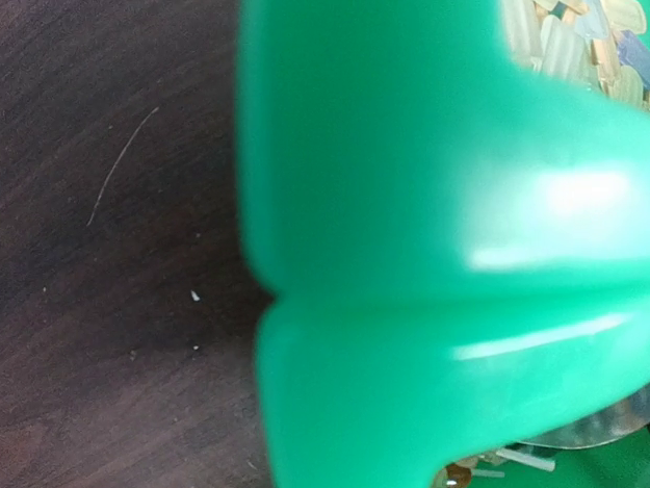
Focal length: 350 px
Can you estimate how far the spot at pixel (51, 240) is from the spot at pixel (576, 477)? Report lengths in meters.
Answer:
0.243 m
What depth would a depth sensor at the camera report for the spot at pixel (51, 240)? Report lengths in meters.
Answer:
0.118 m
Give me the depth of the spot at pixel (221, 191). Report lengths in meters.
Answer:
0.131 m
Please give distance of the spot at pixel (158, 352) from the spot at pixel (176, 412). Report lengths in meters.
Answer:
0.029 m
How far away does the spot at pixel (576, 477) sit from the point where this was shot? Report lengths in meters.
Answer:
0.097 m
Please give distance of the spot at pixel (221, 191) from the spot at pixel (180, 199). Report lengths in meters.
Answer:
0.017 m
